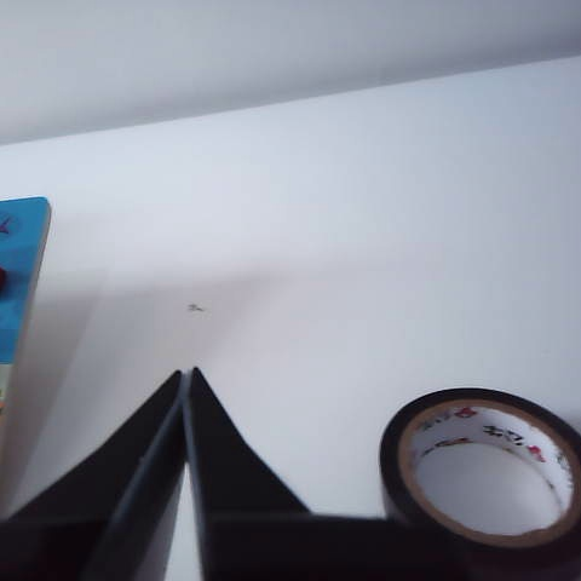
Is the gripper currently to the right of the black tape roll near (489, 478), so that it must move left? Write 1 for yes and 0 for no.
0
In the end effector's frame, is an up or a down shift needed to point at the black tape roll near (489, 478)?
It's down.
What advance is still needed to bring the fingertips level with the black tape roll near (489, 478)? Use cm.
Around 3.0 cm forward.
